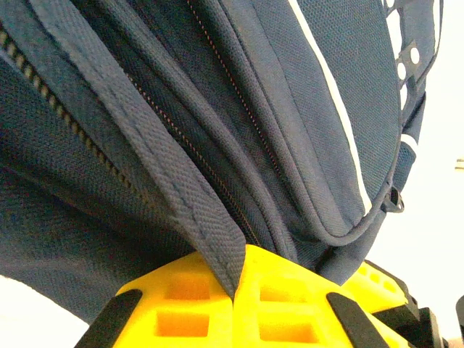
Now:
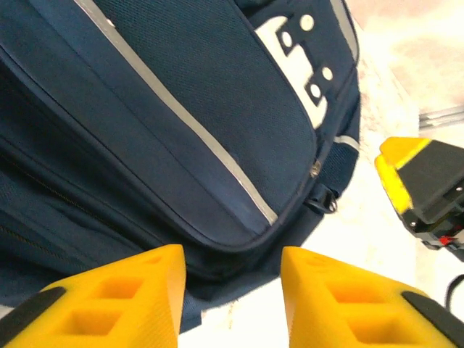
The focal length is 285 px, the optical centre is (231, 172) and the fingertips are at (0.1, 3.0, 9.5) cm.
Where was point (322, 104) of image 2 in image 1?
[402, 91]
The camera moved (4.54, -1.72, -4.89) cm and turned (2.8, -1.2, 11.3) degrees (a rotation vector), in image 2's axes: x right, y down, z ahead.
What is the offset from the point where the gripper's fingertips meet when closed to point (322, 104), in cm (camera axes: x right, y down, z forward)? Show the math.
Same point in image 1: (402, 91)
Lens distortion: small
Without the rotation = (402, 91) rotated by (-2.8, 1.2, -11.3) degrees = (390, 73)
Parallax in x = 390 - 322 = 68 px
Pixels from centre = 390 - 231 = 159 px
Depth = (focal length * move right - pixels from centre * move ahead) / parallax = (285 * 4.54 - 159 * (-4.89)) / 68 = (1293.9 - (-777.51)) / 68 = 2071.41 / 68 = 30.5 cm
Right of the camera = (x - centre x) * depth / focal length = (322 - 231) * 30.5 / 285 = 9.7 cm
Down from the camera = (y - centre y) * depth / focal length = (104 - 172) * 30.5 / 285 = -7.3 cm
Offset = (right, down, depth) - fingertips = (9.7, -7.3, 30.5) - (0.1, 3.0, 9.5) = (9.6, -10.3, 21.0) cm
Would closing now pinch that exact spot? no
